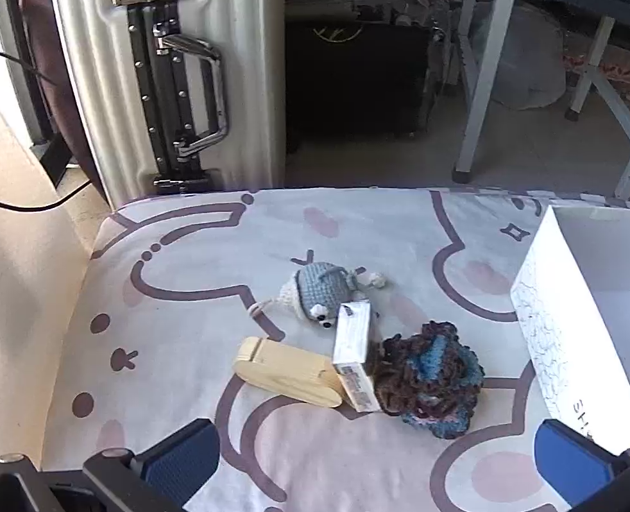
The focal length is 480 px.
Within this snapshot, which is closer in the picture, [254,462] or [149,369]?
[254,462]

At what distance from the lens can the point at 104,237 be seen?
1.715 feet

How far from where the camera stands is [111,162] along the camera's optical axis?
1.773ft

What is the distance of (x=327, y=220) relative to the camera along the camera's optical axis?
0.510 m

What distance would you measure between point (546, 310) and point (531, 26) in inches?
36.67

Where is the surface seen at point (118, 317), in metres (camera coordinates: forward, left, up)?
(0.440, 0.194, -0.055)

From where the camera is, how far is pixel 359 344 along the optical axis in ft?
1.065

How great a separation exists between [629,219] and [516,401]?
0.666 feet

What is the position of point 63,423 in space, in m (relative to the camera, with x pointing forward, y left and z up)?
(0.367, 0.230, -0.140)

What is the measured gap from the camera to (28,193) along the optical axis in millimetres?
427

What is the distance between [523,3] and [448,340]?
108.9cm

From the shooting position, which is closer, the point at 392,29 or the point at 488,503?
the point at 488,503

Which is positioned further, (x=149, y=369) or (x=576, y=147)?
(x=576, y=147)

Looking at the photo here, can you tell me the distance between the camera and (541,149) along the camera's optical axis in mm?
953

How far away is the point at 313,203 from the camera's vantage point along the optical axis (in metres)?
0.525

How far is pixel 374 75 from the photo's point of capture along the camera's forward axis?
0.829 metres

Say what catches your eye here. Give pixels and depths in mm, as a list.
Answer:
- white box (571, 358): 321 mm
- wooden block (289, 371): 349 mm
- small white carton (356, 358): 317 mm
- grey crochet mouse (321, 287): 399 mm
- white suitcase (167, 31): 423 mm
- patterned cloth (314, 460): 338 mm

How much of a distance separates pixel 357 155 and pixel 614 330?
590mm
